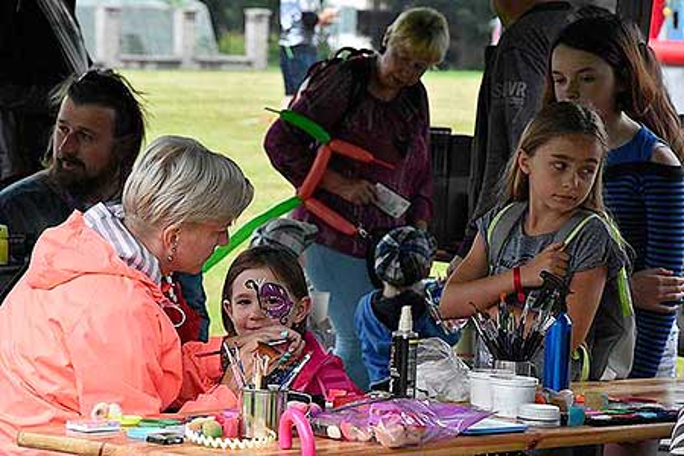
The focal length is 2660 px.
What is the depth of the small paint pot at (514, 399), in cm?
525.1
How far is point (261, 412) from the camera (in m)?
4.71
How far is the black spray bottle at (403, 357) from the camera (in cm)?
526.6
